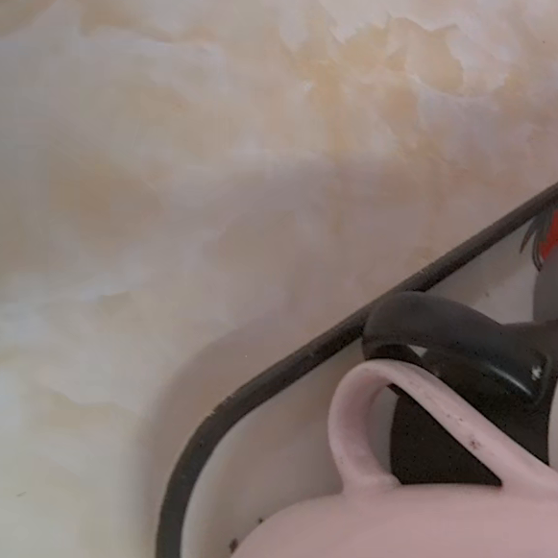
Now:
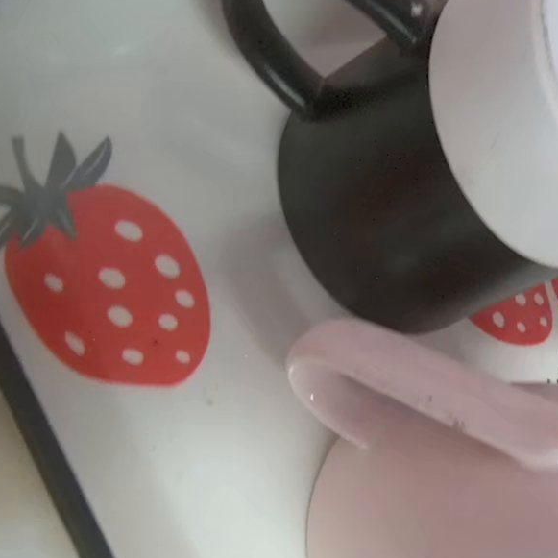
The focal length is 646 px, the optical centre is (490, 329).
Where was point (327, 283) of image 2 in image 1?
hidden
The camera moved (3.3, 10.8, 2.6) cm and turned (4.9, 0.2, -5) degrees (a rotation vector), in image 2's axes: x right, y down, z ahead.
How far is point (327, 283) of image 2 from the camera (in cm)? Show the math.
In image 1: hidden, so can't triangulate
Depth by eye: about 20.1 cm
